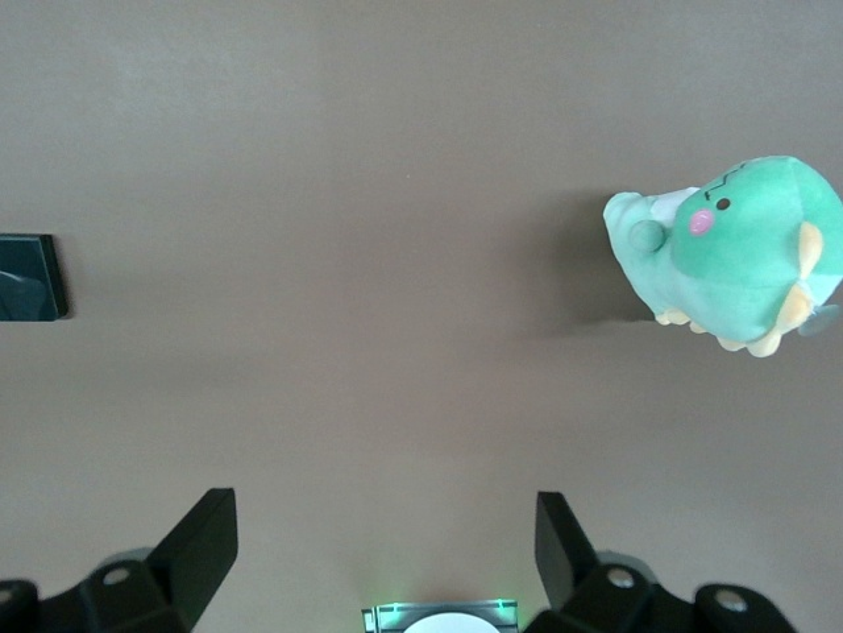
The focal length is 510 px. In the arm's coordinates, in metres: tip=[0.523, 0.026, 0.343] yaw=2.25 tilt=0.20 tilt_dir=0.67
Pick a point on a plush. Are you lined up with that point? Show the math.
Plush: at (735, 257)
Going straight down, the gripper lands at: (409, 268)
Offset right in the image ≈ 0.212 m
Offset up in the image ≈ 0.042 m
Image right, in the arm's axes = (cos(yaw), sin(yaw)) = (cos(2.25), sin(2.25)) = (-0.628, 0.778)
Image up, in the arm's axes = (-sin(yaw), cos(yaw)) = (-0.778, -0.628)
Move = offset right · image right + offset up · image up = 0.212 · (-0.628, 0.778) + 0.042 · (-0.778, -0.628) = (-0.166, 0.139) m
Goal = tip + move = (0.523, 0.026) + (-0.166, 0.139) = (0.357, 0.165) m
Length of the move = √((-0.166)² + 0.139²) = 0.217 m
Lined up (within 0.02 m)? 0.217 ≥ 0.02, so no
